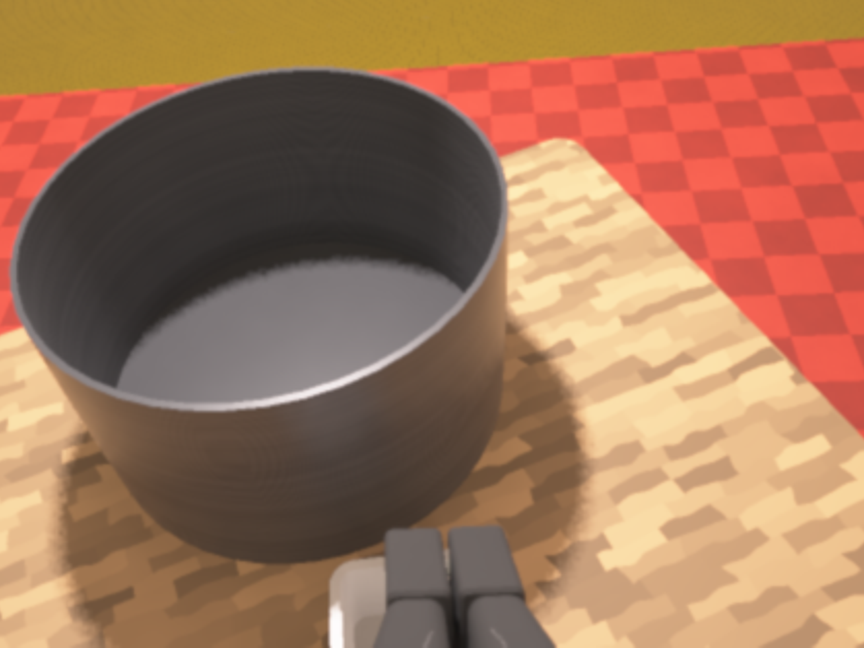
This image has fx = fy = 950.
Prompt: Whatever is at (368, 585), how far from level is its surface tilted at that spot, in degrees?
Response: ~90 deg

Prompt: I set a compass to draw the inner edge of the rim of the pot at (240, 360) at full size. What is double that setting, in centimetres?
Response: ~19.4 cm

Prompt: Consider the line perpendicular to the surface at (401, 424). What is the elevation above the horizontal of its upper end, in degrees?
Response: ~2 deg

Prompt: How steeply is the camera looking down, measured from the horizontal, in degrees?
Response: ~48 deg

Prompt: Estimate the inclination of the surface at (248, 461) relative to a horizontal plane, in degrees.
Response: ~88 deg

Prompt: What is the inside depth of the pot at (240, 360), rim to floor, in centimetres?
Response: ~10.8 cm

